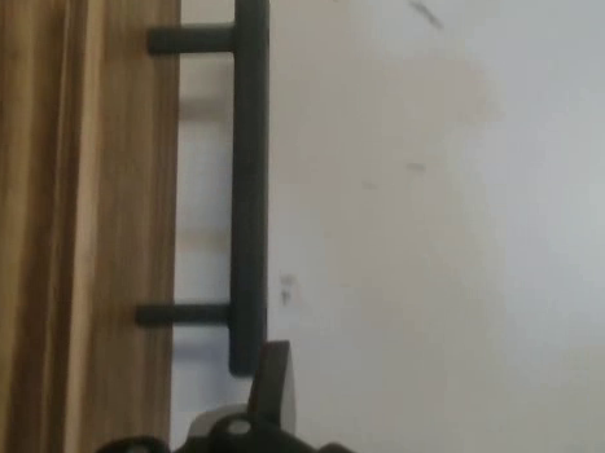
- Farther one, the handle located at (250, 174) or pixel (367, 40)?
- pixel (367, 40)
